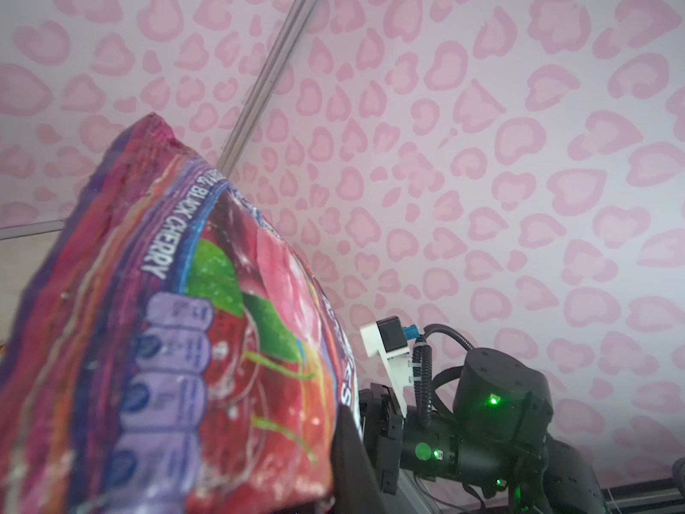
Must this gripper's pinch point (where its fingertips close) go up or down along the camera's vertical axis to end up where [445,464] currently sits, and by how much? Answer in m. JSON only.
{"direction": "down", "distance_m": 0.135}

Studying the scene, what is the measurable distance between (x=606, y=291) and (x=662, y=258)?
0.255ft

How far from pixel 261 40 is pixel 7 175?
0.500m

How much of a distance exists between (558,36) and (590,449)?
666 millimetres

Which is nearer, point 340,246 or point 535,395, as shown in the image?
point 535,395

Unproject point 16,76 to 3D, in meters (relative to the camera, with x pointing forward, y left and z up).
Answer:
(0.352, 0.437, 0.227)

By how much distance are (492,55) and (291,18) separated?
0.390 meters

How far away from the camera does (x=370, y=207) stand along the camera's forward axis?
25.51 inches

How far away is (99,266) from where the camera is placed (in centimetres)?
5.9

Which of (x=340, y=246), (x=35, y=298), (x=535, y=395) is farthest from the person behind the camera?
(x=340, y=246)

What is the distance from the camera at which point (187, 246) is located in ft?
0.230

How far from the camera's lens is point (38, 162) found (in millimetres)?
444

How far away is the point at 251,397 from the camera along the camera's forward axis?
0.203ft

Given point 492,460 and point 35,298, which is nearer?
point 35,298

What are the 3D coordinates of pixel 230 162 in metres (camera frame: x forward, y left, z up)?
(0.759, 0.306, 0.241)

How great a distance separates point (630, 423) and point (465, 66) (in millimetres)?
638

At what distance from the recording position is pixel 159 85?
0.500m

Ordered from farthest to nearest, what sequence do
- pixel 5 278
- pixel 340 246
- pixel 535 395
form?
1. pixel 340 246
2. pixel 5 278
3. pixel 535 395

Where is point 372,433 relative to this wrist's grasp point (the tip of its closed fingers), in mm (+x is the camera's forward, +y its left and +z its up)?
(195, -36, -113)

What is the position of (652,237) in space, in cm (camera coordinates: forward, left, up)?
(46.3, -45.7, 2.8)

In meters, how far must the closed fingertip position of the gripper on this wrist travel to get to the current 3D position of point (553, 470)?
0.295

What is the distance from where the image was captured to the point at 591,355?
534 mm

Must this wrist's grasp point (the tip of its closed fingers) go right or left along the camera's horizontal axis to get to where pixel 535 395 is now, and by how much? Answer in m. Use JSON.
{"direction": "right", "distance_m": 0.167}

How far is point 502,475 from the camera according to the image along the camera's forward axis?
0.279 m

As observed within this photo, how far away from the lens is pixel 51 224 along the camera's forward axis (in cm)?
52.3

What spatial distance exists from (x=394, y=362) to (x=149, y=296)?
0.288 meters

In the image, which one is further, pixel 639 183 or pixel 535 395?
pixel 639 183
